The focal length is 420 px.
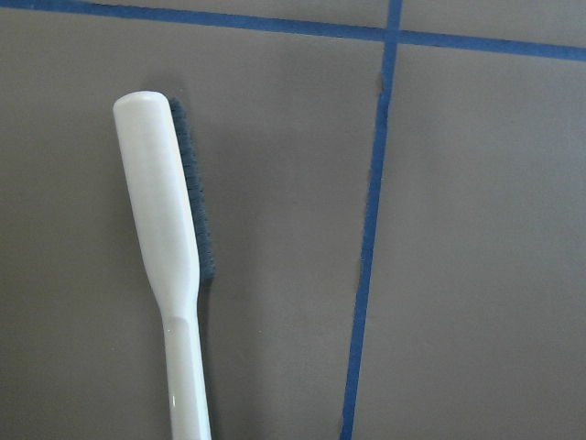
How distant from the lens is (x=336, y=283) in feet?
1.152

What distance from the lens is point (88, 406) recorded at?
36.5cm

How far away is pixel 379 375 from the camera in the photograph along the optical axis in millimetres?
356

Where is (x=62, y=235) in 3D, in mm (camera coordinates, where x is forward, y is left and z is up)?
(355, 194, -14)

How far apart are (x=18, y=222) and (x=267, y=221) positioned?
210 millimetres

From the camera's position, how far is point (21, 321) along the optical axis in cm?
36.1

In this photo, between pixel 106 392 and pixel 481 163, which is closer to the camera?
pixel 481 163

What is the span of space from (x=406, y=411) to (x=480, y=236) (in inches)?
6.27

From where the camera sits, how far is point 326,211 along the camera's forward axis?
0.347m

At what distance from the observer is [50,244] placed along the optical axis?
355 mm

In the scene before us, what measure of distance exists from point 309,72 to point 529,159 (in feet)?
0.623

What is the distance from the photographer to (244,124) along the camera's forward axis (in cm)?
34.3

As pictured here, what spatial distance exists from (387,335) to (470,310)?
0.071 m

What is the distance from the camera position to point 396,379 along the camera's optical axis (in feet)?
1.167

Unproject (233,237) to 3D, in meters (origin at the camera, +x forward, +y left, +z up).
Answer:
(0.351, 0.050, -0.016)

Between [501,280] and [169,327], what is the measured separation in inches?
10.35

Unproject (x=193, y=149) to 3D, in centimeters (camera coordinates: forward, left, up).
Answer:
(34.5, 8.2, 5.6)

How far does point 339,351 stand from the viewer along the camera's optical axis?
0.355m
